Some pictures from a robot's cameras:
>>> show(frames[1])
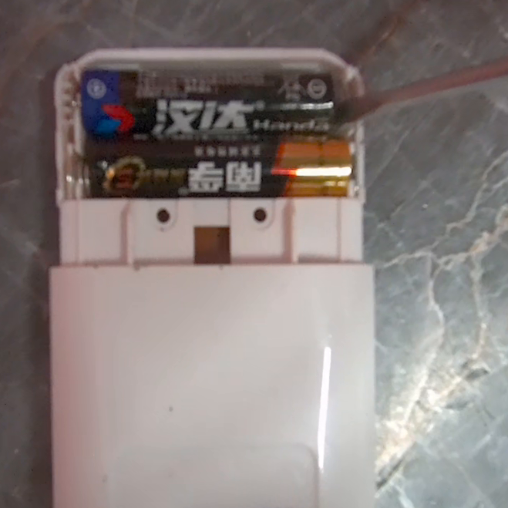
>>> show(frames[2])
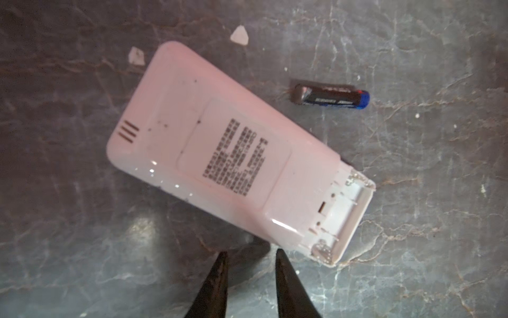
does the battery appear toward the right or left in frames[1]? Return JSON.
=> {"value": "left"}
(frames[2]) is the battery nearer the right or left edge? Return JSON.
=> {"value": "right"}
